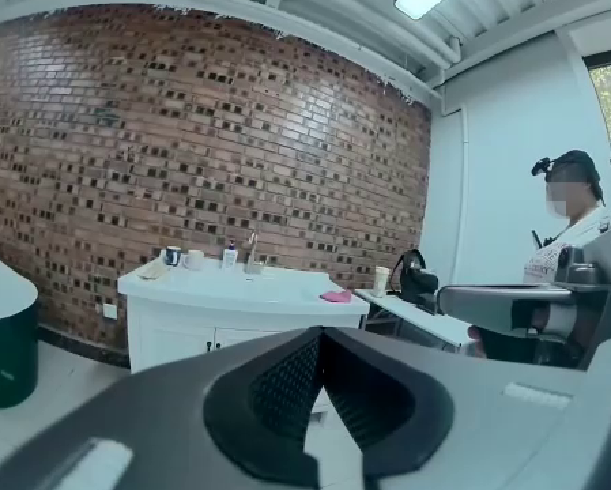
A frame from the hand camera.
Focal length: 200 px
Need to know the nearer one: point [344, 282] or point [170, 247].
=> Comparing point [344, 282] and point [170, 247], the smaller distance from the camera belongs to point [170, 247].
Need to know the nearer one: point [207, 271] or point [264, 249].
=> Comparing point [207, 271] and point [264, 249], the smaller distance from the camera belongs to point [207, 271].
Need to know the nearer one: point [344, 108] or point [153, 211].
=> Comparing point [344, 108] and point [153, 211], the smaller distance from the camera belongs to point [153, 211].
Work out how far point [244, 158] is from the camera's viewpoint. No need to be exact.
=> The distance from the camera to point [244, 158] is 112cm.
Give me the direct distance from point [264, 249] to point [170, 247]. No need to be exact.
=> The distance of point [264, 249] from point [170, 247] is about 52cm.
How far is point [207, 271] located from point [344, 108]? No need to be exact.
=> From point [207, 271] to point [344, 108] it is 140cm.
